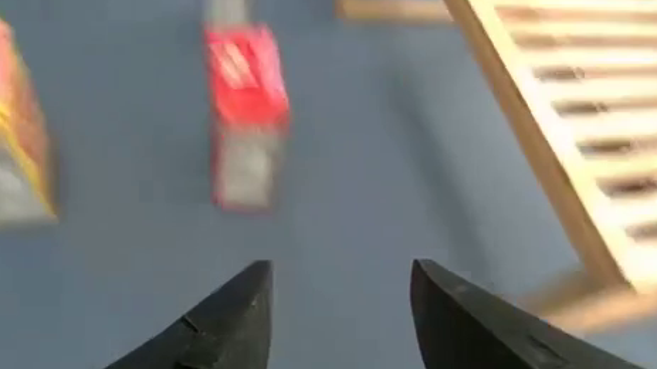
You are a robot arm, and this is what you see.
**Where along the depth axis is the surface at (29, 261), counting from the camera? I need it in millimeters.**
The surface at (29, 261) sits about 308 millimeters away.

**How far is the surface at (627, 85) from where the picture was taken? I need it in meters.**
Estimated at 0.302 meters.

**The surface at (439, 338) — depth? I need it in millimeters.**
Roughly 88 millimeters from the viewpoint.

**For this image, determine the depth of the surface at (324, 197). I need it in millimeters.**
399 millimeters from the camera.

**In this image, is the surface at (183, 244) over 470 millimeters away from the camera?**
No.

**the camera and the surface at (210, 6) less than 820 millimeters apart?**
Yes.

